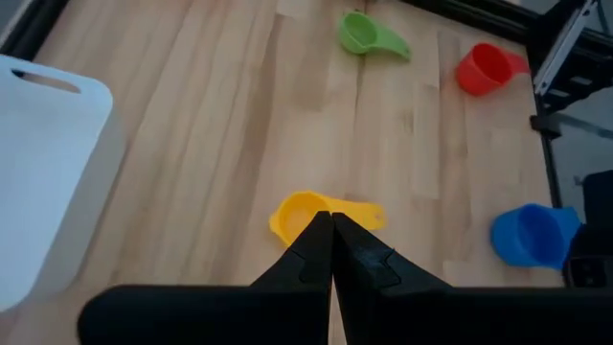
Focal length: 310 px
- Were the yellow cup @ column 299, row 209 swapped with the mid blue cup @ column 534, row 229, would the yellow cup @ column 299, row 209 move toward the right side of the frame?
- yes
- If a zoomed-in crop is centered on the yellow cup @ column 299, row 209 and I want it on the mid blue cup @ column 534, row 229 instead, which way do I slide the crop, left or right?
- right
